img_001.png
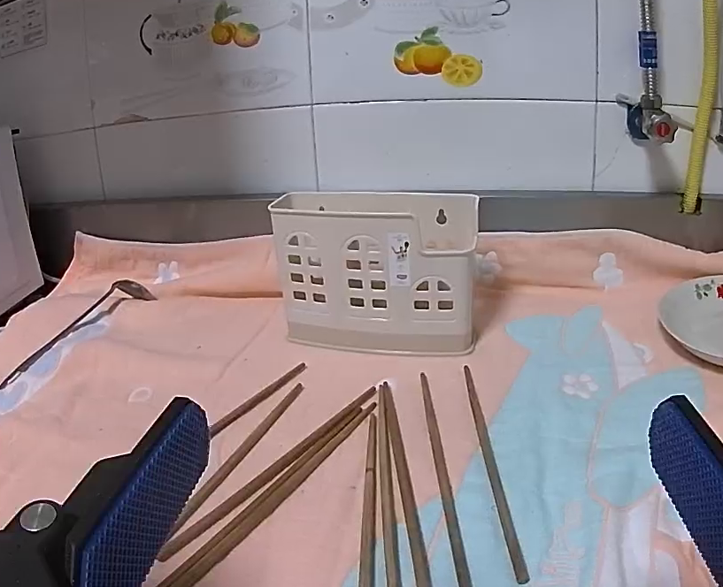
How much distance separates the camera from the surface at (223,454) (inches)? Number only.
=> 16.1
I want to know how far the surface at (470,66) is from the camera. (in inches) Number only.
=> 21.9
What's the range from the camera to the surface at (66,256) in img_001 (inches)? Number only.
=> 29.4
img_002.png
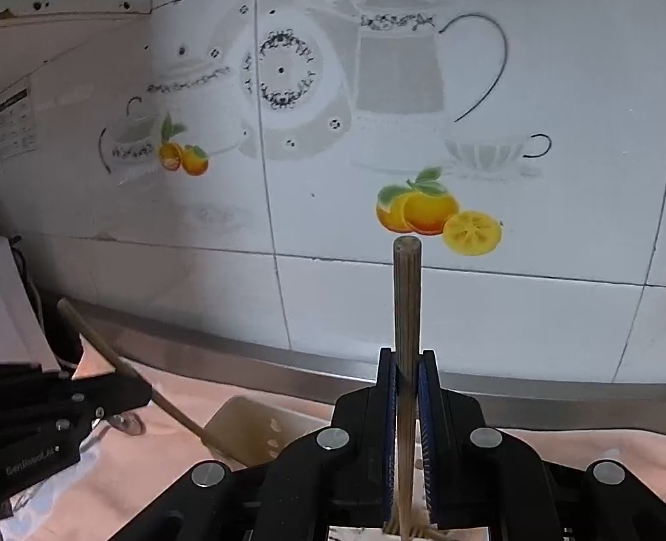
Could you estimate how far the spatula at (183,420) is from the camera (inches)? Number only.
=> 9.7
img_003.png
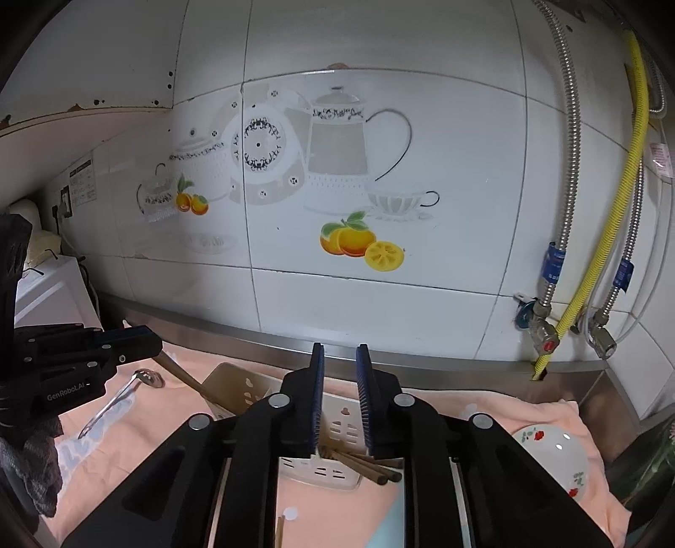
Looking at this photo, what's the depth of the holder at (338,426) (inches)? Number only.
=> 10.9
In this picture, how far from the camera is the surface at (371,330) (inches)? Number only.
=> 13.7
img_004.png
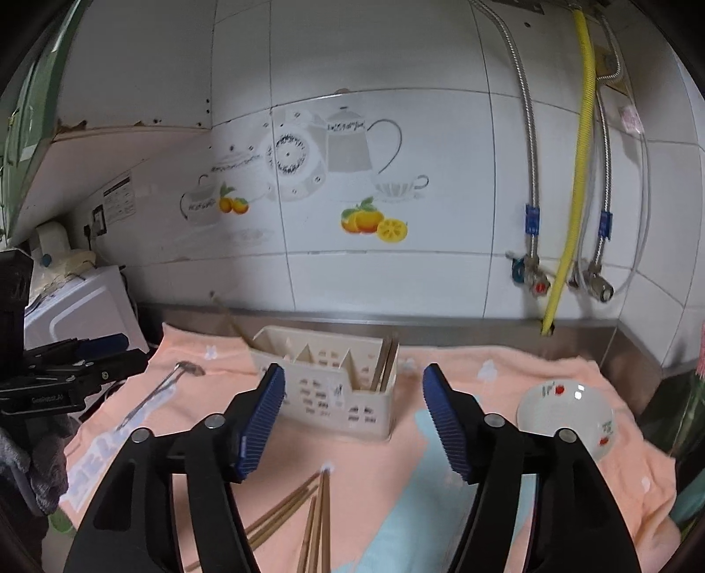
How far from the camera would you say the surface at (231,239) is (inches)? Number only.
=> 17.8
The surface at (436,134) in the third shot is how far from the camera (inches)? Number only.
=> 8.7
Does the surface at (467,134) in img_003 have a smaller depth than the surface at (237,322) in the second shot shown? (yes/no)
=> yes
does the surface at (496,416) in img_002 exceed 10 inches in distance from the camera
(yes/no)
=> yes
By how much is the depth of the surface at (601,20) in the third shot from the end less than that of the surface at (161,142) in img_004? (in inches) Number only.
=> 5.7
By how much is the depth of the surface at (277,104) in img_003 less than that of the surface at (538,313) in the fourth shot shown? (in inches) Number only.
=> 6.0
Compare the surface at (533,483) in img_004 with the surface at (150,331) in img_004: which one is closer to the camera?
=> surface at (533,483) in img_004
